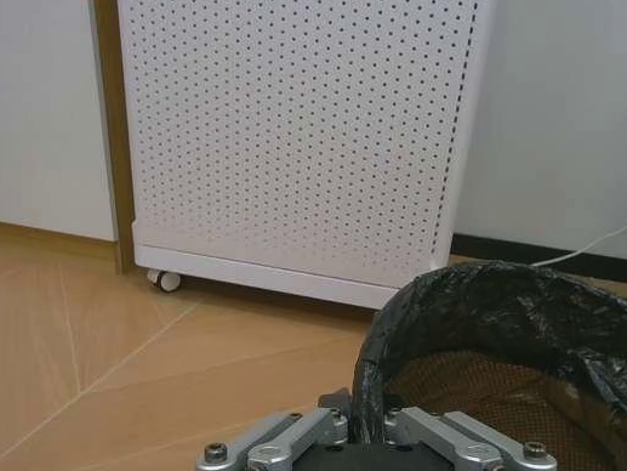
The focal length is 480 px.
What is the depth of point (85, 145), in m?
0.846
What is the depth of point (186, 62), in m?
0.711
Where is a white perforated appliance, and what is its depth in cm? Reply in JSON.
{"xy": [301, 123], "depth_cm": 70.5}
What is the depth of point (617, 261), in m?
1.157
